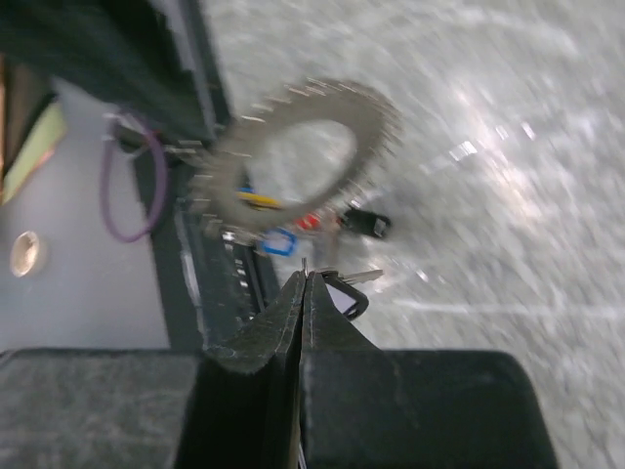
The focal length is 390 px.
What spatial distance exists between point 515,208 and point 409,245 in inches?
3.43

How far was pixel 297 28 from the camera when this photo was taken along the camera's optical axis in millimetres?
425

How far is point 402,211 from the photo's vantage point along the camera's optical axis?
1.109 feet

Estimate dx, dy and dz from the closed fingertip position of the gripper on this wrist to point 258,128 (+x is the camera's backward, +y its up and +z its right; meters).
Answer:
(-0.059, 0.075, -0.028)

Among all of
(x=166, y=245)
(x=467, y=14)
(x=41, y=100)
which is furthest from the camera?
(x=41, y=100)

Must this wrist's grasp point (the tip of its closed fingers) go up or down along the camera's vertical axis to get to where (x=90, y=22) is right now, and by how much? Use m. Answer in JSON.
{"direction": "up", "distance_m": 0.101}

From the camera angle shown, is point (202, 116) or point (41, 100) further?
point (41, 100)

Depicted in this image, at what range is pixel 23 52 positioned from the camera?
0.491 feet

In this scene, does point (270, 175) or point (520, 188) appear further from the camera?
point (270, 175)

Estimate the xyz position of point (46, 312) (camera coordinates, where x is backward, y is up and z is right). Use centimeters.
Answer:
(-54.0, -11.3, -38.8)

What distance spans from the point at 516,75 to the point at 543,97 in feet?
0.096

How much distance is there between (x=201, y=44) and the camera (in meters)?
0.490

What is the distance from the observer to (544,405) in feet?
0.884

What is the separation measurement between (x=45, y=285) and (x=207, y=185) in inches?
19.12

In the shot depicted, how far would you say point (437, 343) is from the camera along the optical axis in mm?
308

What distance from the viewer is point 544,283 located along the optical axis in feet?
0.924

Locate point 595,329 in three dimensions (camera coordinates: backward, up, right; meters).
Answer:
(-0.264, -0.067, 0.191)

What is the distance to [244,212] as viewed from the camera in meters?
0.268

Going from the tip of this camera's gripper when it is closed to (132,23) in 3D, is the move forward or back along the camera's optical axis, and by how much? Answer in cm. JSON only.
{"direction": "forward", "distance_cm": 3.1}

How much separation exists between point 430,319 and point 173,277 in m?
0.288

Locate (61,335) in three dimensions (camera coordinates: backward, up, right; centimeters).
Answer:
(-51.6, -14.0, -35.1)

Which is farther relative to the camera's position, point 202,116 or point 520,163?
point 520,163

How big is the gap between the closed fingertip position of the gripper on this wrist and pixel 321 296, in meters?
0.036

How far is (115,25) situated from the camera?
175 mm

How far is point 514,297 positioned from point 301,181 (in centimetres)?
21.9

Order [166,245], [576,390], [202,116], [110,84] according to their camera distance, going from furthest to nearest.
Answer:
[166,245] > [576,390] > [202,116] > [110,84]

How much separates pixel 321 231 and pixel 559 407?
0.760 feet
